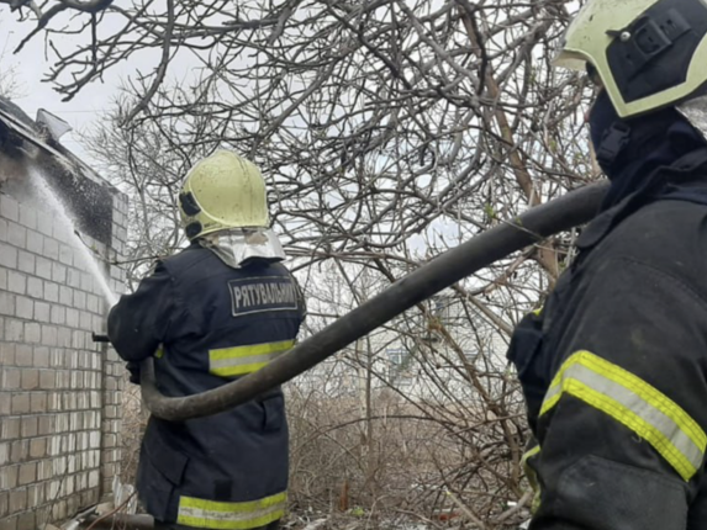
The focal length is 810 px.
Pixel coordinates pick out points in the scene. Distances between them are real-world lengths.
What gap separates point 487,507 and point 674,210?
348cm

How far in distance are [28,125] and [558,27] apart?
12.5ft

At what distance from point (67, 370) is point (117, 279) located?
161 centimetres

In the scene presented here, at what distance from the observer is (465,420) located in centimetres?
438

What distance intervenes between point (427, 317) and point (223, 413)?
1.28 m

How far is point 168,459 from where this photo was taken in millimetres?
3143

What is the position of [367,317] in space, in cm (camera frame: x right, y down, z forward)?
(3, 14, 213)

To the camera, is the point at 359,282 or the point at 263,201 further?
the point at 359,282

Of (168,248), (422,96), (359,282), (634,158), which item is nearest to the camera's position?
(634,158)

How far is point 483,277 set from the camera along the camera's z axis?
4470mm

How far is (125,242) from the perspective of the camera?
24.3 feet

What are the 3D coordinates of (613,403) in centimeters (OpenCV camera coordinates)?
(36, 19, 116)

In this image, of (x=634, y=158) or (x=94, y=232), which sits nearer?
(x=634, y=158)

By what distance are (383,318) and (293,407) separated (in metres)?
5.65

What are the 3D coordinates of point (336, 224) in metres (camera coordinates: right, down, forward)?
(-0.10, -0.22, 4.46)

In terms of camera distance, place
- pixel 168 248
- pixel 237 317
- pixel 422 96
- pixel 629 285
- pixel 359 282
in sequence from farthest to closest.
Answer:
1. pixel 359 282
2. pixel 168 248
3. pixel 422 96
4. pixel 237 317
5. pixel 629 285

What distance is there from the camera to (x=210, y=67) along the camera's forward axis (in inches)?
162

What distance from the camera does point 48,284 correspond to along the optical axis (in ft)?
18.7

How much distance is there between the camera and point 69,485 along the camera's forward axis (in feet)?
19.3

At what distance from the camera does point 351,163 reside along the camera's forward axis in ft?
14.8

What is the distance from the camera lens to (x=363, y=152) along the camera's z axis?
15.3 feet

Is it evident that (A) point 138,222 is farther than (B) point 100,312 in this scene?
Yes

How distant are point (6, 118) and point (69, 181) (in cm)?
136
